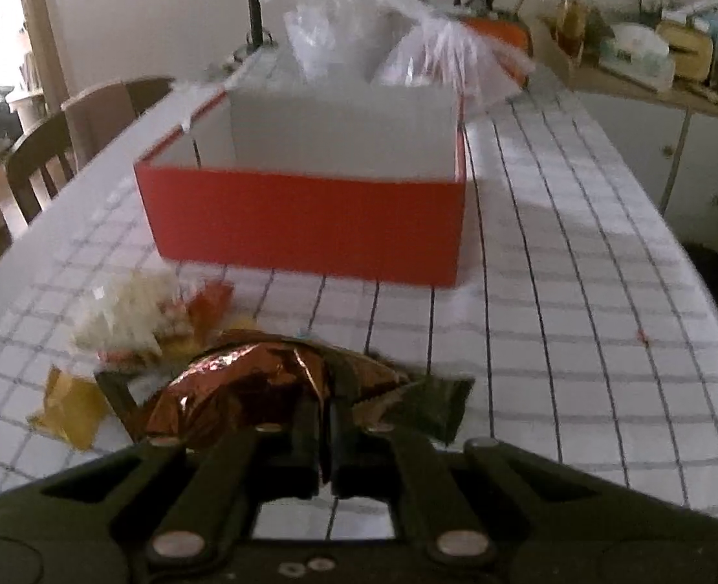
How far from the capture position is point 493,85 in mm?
626

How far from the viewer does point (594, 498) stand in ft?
0.214

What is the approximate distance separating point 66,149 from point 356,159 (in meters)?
0.648

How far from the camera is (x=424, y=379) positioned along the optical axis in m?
0.298

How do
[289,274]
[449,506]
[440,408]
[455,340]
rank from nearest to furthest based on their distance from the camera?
[449,506], [440,408], [455,340], [289,274]

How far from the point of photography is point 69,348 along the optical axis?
1.165 ft

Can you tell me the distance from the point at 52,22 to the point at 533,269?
289.9cm

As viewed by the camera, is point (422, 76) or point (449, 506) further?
point (422, 76)

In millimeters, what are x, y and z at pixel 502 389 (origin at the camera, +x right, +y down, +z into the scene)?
(102, 68, 325)

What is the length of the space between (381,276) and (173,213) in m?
0.189

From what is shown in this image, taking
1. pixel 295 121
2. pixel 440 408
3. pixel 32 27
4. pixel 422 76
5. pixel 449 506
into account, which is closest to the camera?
pixel 449 506

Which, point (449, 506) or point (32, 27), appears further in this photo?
point (32, 27)

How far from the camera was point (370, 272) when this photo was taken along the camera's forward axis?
15.91 inches

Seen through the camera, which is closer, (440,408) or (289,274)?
(440,408)

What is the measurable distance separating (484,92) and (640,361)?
1.492ft

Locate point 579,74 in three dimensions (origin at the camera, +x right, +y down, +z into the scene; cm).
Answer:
(45.9, -44.1, 84.3)

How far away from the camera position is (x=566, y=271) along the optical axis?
1.371 feet

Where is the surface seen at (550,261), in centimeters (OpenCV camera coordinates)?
(18.0, -2.8, 42.9)

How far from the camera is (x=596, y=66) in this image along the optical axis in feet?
2.909

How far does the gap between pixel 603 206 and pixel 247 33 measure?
0.932 metres

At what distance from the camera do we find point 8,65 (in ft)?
8.037

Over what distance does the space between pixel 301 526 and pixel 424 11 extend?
0.654m

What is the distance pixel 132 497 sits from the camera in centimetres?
6.3
